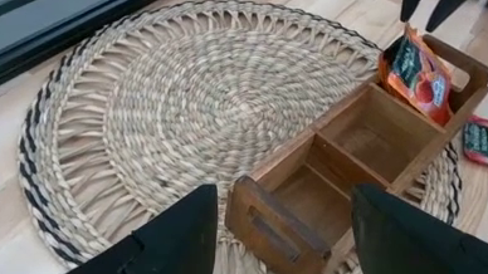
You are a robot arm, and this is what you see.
To pick up the orange tea sachet near (414, 73), how wide is it across?
[A] 68 millimeters
[B] 113 millimeters
[C] 190 millimeters
-> [A]
What is the distance between the camera and the orange tea sachet near (414, 73)?
[A] 337 millimeters
[B] 208 millimeters
-> [A]
